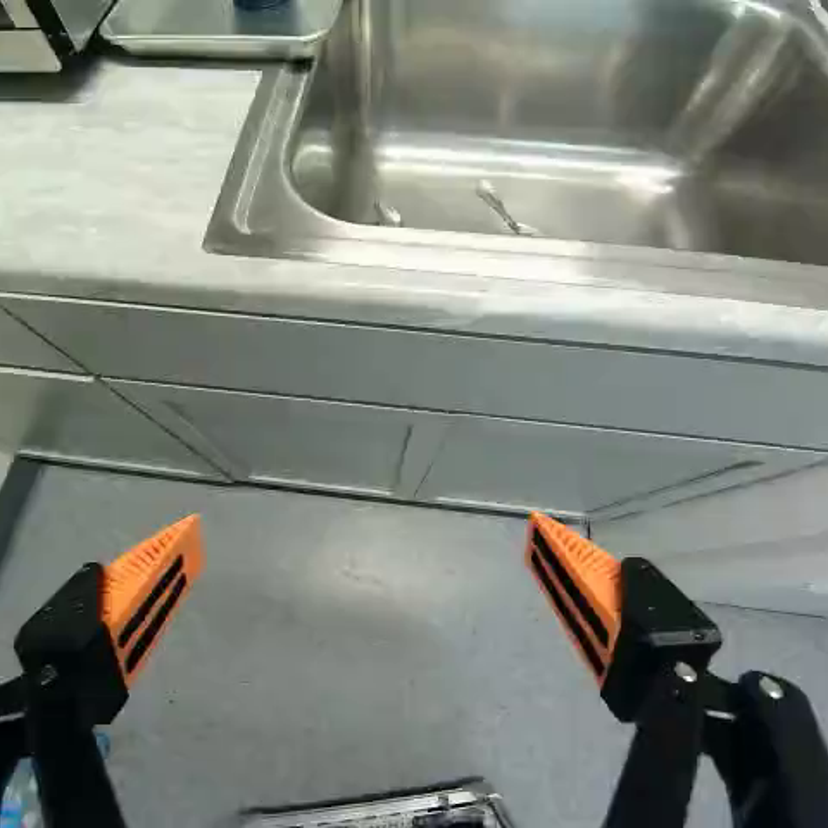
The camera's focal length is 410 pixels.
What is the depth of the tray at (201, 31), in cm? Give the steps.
Real size ≈ 22.5 cm
Opposite edges: (99, 31), (326, 31)
Size in pixels = 326 - 99 = 227 px
Distance from the camera = focal length * real size / size in pixels = 410 * 22.5 / 227 = 40.6 cm
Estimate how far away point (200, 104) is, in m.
0.39
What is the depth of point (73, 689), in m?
0.10
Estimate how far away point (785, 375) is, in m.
0.34
